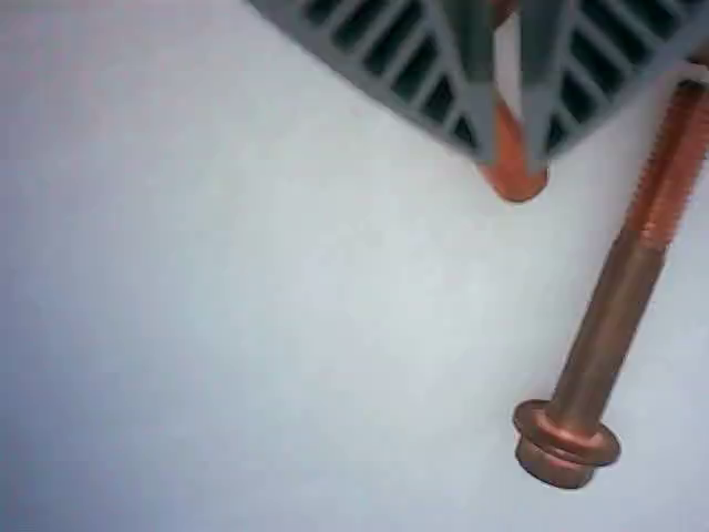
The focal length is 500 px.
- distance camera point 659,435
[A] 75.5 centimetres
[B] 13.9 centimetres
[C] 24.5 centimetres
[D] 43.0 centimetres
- B
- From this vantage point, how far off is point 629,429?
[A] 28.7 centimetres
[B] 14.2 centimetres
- B
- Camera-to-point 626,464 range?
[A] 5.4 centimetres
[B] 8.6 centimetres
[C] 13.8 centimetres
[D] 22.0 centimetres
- C
